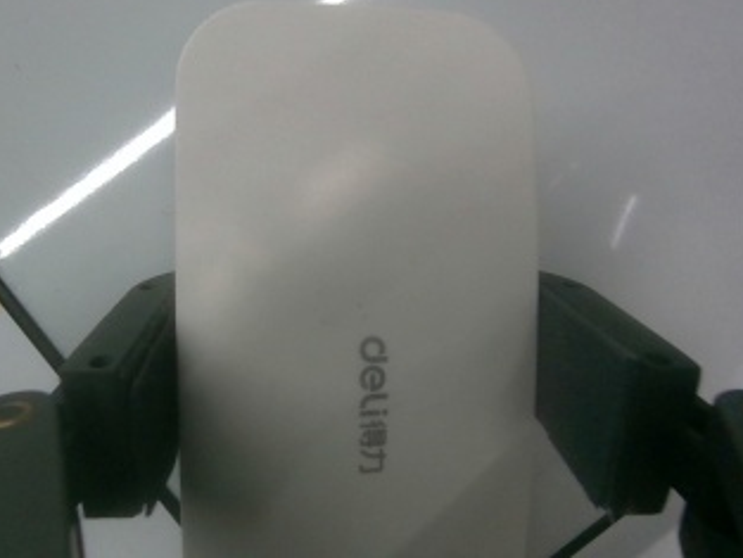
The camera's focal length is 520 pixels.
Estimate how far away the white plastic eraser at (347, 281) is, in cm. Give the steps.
Physical size ~ 5.6 cm
Edge pixels: (179, 281), (537, 281)
Size in pixels = 537 - 179 = 358 px
Distance = focal length * physical size / size in pixels = 520 * 5.6 / 358 = 8.1 cm
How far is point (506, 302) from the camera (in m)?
0.080
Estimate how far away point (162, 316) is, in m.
0.079
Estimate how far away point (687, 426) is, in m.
0.062
